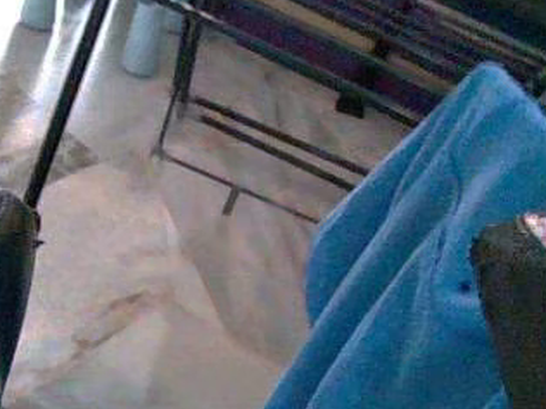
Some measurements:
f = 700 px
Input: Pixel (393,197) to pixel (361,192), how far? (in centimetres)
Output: 2.6 centimetres
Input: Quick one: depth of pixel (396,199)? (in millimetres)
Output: 313 millimetres
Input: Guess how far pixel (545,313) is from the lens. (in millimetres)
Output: 86 millimetres
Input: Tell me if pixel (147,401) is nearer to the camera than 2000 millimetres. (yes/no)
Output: Yes
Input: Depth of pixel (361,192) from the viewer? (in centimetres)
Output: 34.1 centimetres
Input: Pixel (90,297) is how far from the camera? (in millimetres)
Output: 1048 millimetres
